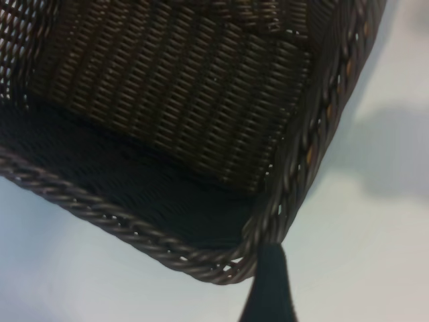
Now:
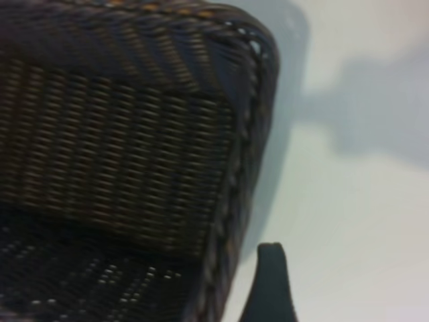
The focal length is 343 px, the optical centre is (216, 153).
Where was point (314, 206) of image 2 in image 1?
[356, 184]
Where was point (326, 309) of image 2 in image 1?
[352, 285]
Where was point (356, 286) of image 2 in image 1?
[386, 268]
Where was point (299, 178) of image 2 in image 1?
[347, 153]
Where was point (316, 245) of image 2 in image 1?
[351, 222]
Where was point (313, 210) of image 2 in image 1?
[354, 187]
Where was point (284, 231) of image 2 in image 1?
[321, 204]
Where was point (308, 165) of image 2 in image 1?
[357, 142]
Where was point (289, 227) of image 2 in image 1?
[326, 200]
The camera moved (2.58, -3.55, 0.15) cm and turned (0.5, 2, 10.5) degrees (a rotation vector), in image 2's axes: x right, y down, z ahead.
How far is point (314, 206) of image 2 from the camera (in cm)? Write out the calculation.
In image 1: (356, 184)
Lens distortion: small
With the camera's turn undone = (356, 184) rotated by (-0.5, -2, -10.5) degrees = (346, 162)
Shift in y = 162 − 206 = -44 px
Pixels from centre = 162 − 153 = 9 px
Depth = (focal length × move down − pixels from centre × move ahead) ÷ shift = (343 × (-3.55) − 9 × 0.15) ÷ (-44) = (-1217.65 − 1.35) ÷ (-44) = -1219 ÷ (-44) = 27.7 cm
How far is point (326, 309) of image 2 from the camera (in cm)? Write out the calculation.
In image 1: (352, 285)
Lens distortion: small
With the camera's turn undone = (352, 285) rotated by (-0.5, -2, -10.5) degrees = (360, 261)
Shift in y = 261 − 309 = -48 px
Pixels from centre = 261 − 153 = 108 px
Depth = (focal length × move down − pixels from centre × move ahead) ÷ shift = (343 × (-3.55) − 108 × 0.15) ÷ (-48) = (-1217.65 − 16.2) ÷ (-48) = -1233.85 ÷ (-48) = 25.7 cm
